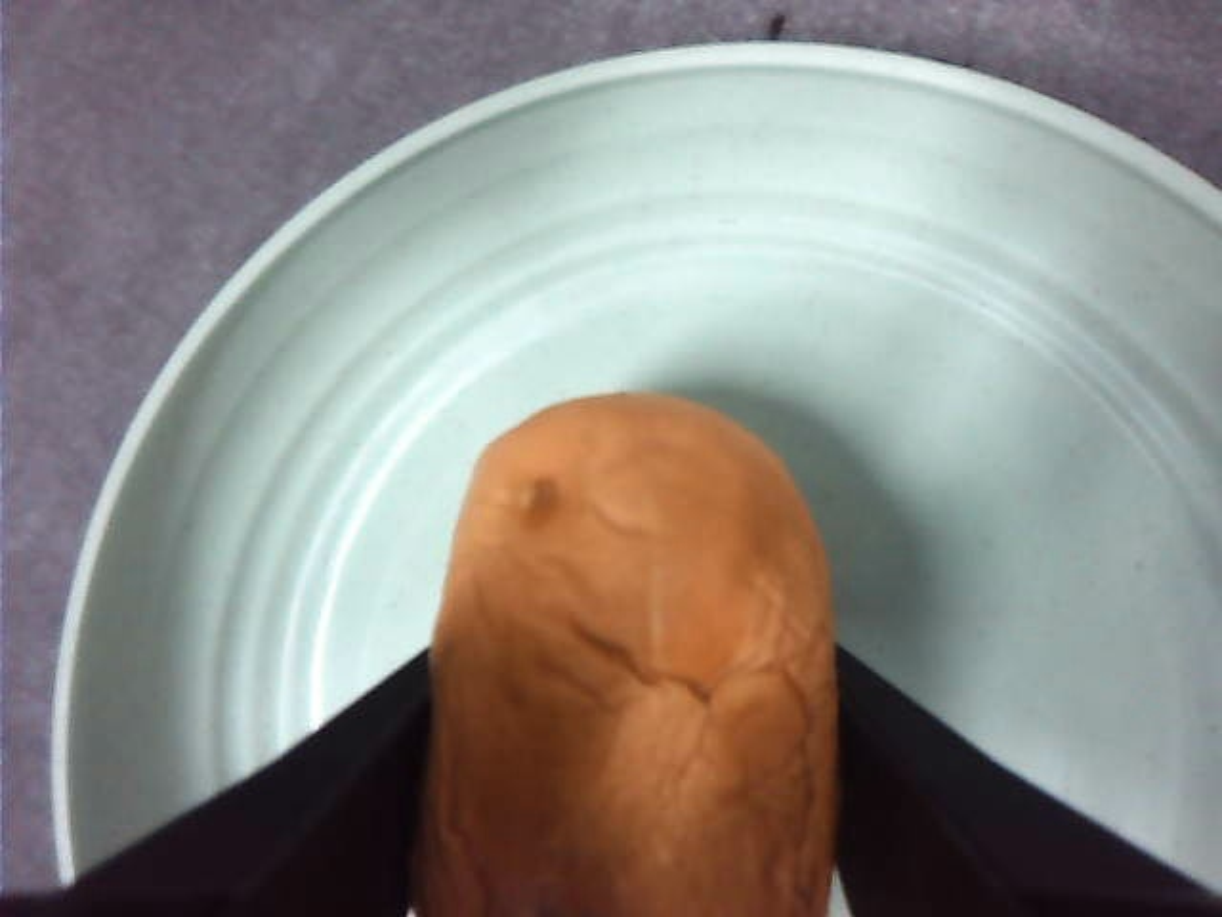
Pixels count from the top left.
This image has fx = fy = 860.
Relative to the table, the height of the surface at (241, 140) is 0.0 centimetres.
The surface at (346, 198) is 2.6 centimetres above the table.
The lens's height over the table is 14.4 centimetres.
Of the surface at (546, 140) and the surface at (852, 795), the surface at (546, 140) is lower.
